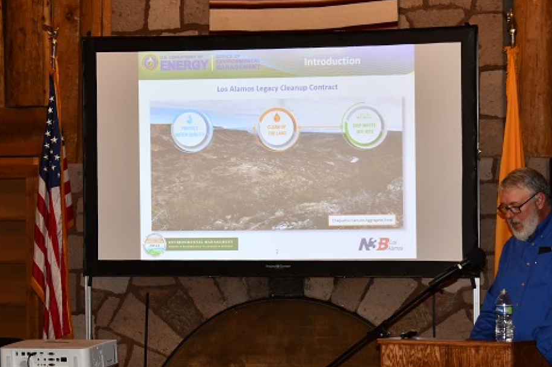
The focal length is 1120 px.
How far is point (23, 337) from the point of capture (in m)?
7.41

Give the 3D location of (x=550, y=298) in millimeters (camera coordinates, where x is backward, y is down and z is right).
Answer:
(-4847, 507, 1204)

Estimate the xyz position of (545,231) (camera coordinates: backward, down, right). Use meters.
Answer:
(-4.96, 0.22, 1.21)

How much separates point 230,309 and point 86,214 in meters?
1.07

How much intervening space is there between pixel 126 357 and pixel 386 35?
2.62 meters

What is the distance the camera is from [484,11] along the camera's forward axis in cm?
676

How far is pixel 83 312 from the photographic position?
722 cm

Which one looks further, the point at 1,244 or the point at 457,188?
the point at 1,244

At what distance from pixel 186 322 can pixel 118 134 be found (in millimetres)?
1262

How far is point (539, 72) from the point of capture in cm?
663

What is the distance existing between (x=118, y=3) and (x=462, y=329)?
9.94 feet

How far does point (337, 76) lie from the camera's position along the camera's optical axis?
21.8ft

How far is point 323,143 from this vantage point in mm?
6691

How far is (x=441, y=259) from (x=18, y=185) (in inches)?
118

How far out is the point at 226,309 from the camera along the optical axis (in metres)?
7.02

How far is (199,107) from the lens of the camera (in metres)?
6.80

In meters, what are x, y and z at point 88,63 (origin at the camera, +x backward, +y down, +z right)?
(-6.94, -0.74, -1.15)

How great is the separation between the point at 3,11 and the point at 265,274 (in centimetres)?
254

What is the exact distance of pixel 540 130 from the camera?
662 cm
